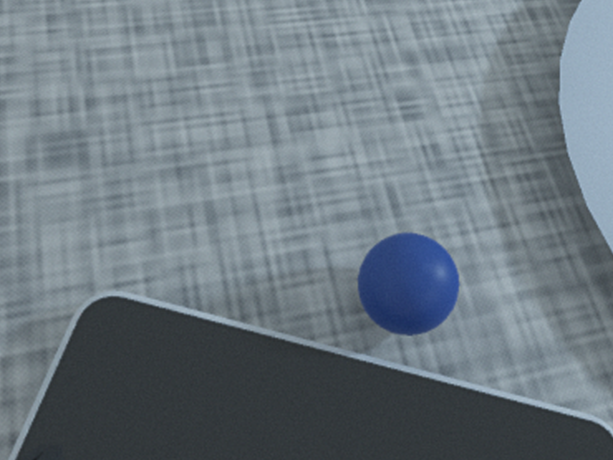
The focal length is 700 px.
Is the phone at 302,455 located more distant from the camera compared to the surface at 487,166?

no

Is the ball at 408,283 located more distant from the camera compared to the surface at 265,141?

no

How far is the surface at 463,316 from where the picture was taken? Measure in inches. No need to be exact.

About 8in from the camera.

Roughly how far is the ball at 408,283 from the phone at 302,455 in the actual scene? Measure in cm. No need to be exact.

About 5cm.

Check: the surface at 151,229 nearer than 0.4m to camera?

yes

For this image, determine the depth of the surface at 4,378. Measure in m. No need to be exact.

Roughly 0.19m from the viewpoint.

